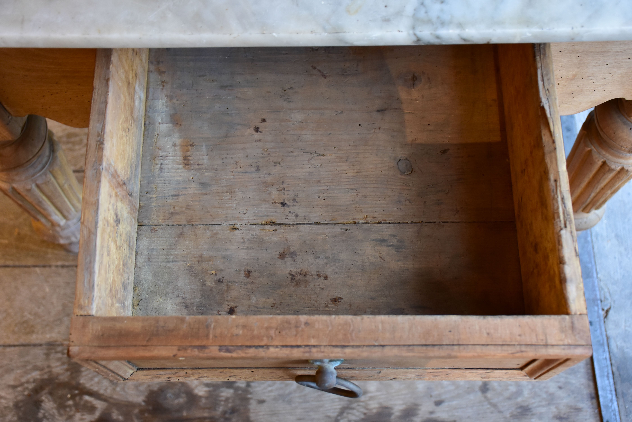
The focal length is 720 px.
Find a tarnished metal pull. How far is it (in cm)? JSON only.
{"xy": [329, 379], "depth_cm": 56.6}
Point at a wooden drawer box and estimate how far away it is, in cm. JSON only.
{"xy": [327, 215], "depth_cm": 66.1}
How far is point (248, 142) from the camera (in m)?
0.683
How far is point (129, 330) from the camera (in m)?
0.542
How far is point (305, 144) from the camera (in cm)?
68.3
